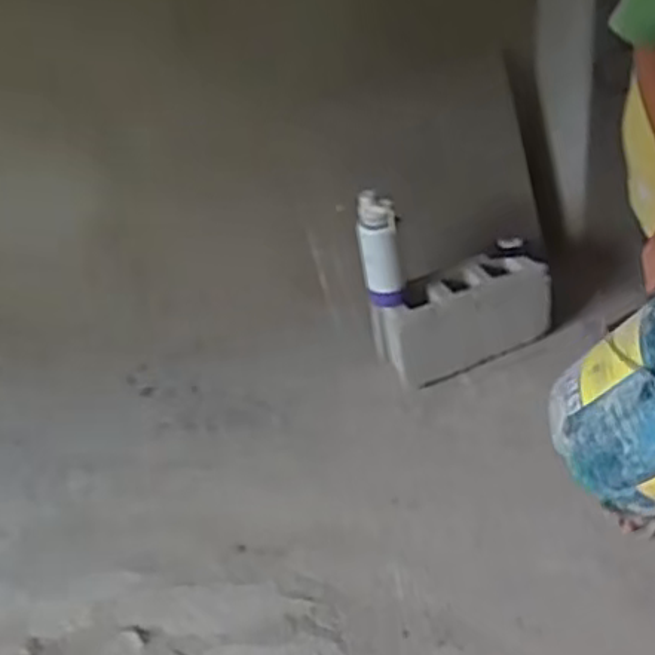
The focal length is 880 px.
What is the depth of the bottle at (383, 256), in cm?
187.9
